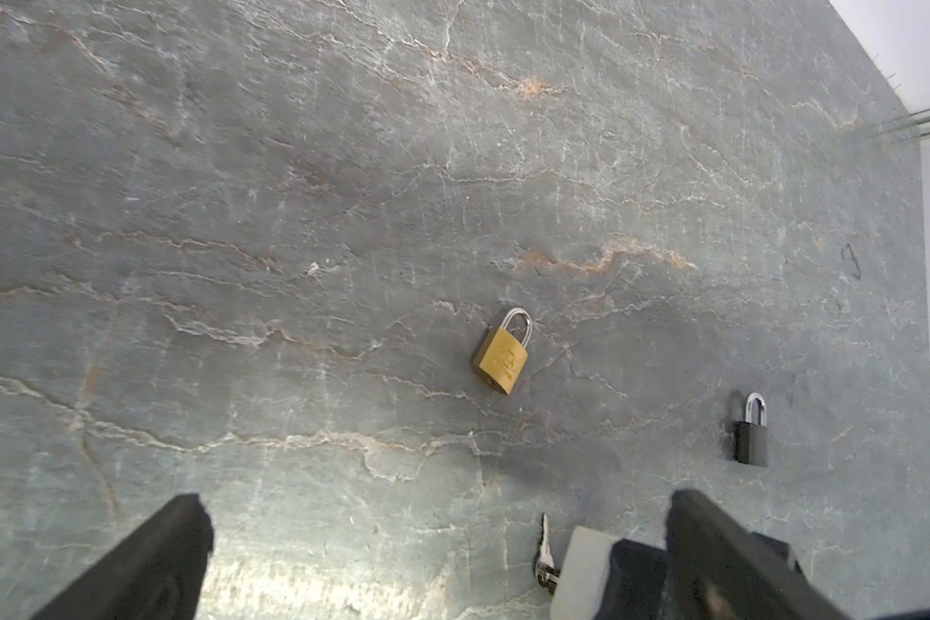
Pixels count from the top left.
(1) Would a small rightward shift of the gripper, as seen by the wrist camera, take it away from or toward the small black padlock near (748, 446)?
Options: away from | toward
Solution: toward
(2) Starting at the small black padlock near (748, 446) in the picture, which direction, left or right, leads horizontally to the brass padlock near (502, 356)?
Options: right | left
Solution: left
